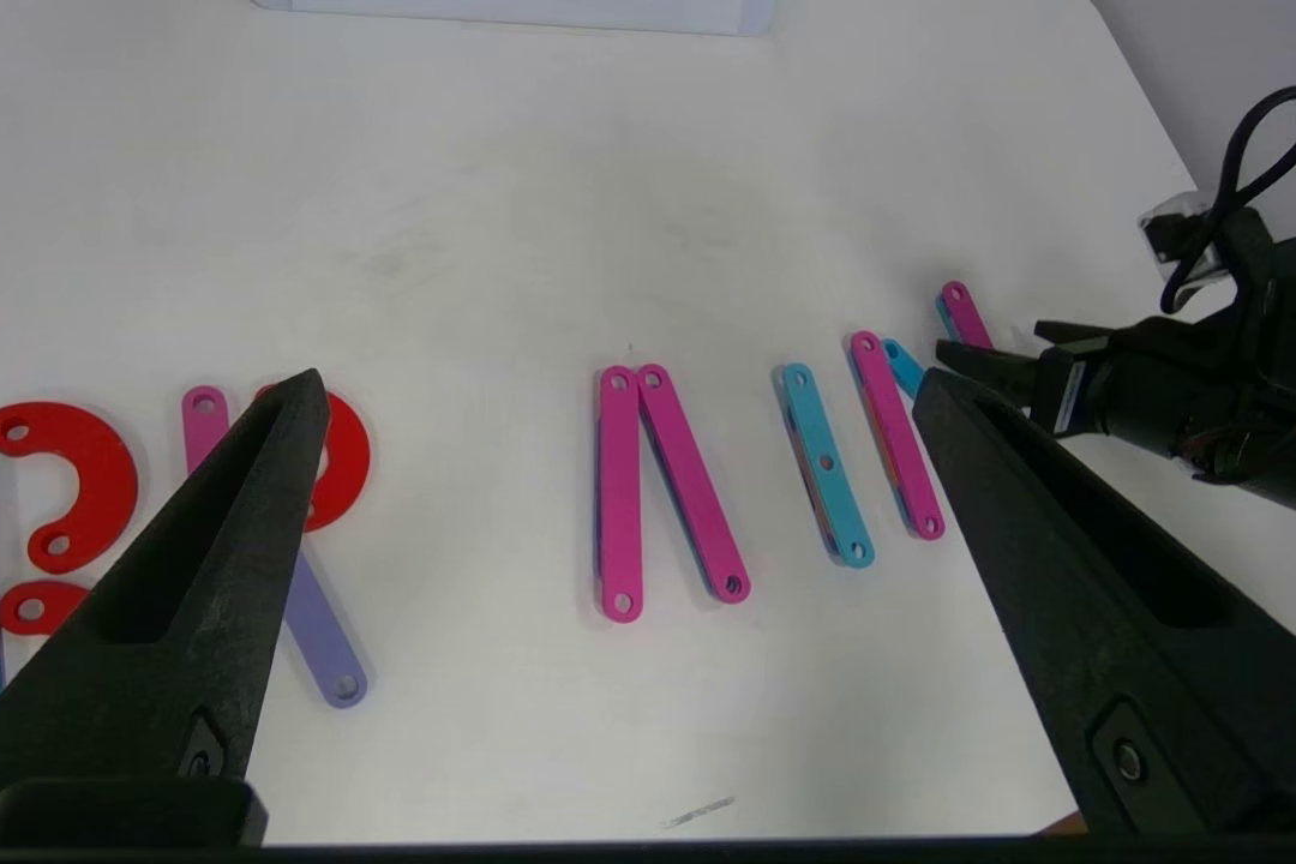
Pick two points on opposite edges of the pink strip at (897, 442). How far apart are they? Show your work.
Real size ≈ 12.8 cm
Edges: (859, 333), (931, 539)
Apparent size = √((931 − 859)² + (539 − 333)²) = 218 px
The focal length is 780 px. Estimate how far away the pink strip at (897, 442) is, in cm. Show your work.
Depth = focal length × real size ÷ apparent size = 780 × 12.8 ÷ 218 = 45.8 cm
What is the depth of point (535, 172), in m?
0.443
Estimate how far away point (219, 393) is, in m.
0.337
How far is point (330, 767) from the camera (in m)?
0.309
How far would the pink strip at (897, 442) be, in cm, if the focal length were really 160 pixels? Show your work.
Depth = focal length × real size ÷ apparent size = 160 × 12.8 ÷ 218 = 9.4 cm
